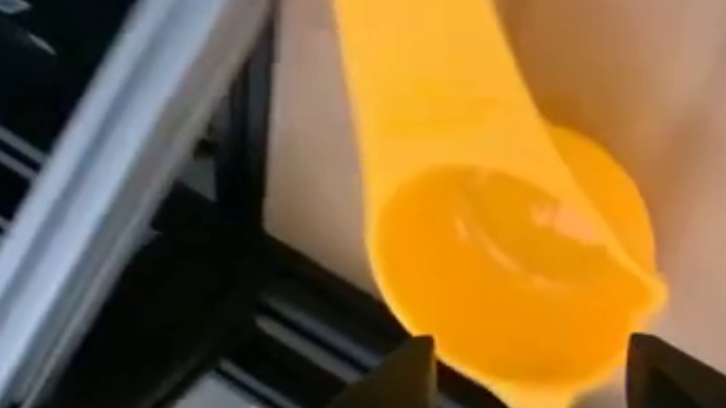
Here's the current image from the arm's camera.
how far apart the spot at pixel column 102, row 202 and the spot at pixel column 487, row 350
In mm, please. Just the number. 102
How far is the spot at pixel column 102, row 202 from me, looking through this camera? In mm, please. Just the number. 180
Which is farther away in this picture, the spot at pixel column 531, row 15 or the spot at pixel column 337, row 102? spot at pixel column 337, row 102
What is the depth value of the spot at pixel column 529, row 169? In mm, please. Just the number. 128
